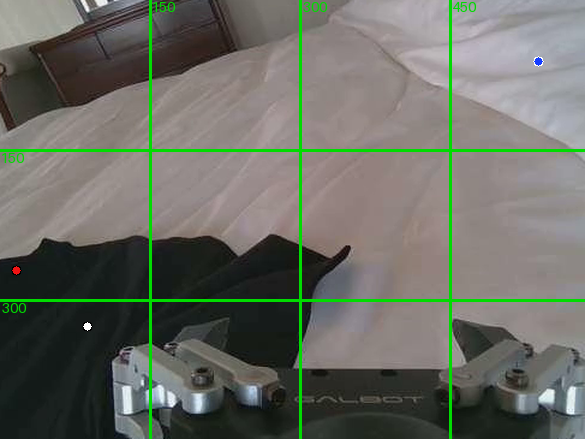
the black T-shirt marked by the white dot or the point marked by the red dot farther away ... the point marked by the red dot
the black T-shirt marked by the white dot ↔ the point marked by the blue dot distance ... 44.9 centimeters
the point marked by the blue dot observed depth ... 42.0 centimeters
